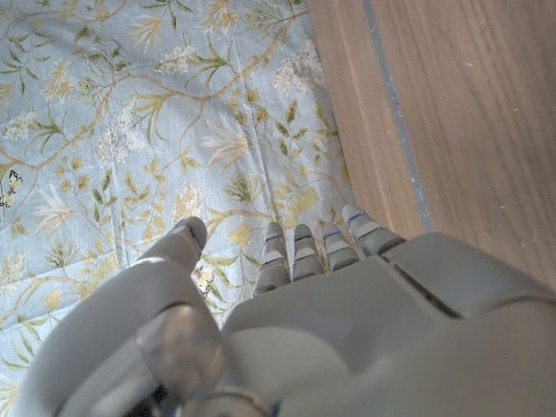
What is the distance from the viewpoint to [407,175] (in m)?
0.274

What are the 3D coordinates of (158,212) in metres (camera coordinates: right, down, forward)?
(-0.251, 0.008, 0.532)

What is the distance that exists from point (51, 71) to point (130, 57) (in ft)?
0.728

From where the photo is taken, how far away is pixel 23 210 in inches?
22.97

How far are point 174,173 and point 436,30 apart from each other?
18.96 inches

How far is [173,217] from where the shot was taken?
0.521m

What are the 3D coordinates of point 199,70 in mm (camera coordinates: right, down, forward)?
(-178, -288, 588)

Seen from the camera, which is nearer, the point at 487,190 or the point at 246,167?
the point at 487,190

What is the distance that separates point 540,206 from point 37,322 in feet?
2.554

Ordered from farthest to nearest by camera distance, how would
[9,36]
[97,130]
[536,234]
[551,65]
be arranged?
[9,36] → [97,130] → [536,234] → [551,65]

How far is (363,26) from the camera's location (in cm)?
30.4

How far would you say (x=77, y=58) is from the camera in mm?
638

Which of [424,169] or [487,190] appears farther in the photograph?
[424,169]

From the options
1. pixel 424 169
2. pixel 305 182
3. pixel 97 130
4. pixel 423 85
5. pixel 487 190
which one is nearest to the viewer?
pixel 487 190

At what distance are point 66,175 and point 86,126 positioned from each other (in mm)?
114

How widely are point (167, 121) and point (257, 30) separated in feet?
0.895

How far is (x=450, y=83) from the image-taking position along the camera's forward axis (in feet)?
0.598

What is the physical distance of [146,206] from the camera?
0.539m

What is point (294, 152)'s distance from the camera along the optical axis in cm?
52.0

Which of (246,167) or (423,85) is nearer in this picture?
(423,85)

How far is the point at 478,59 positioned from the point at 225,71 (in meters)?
0.524

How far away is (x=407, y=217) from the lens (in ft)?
0.968

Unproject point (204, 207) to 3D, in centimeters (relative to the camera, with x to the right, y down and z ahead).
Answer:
(-14.6, -0.1, 50.4)
